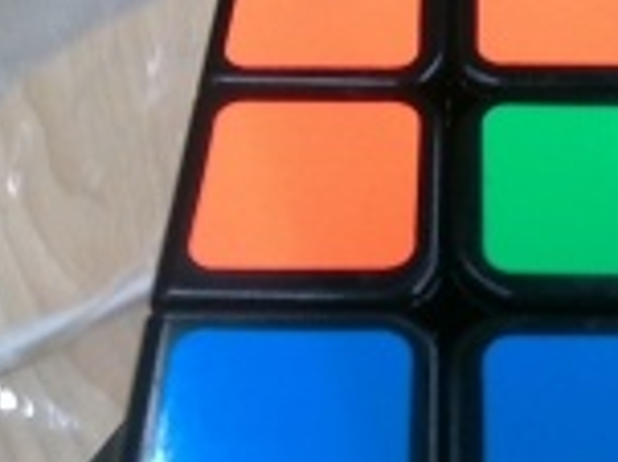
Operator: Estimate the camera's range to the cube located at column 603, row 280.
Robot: Judging by eye, the cube located at column 603, row 280 is 2.7 inches from the camera.
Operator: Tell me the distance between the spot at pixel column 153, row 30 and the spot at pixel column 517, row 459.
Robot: The direct distance between the spot at pixel column 153, row 30 and the spot at pixel column 517, row 459 works out to 14.7 inches.
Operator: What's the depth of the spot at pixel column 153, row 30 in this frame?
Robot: The distance between the lens and the spot at pixel column 153, row 30 is 16.2 inches.
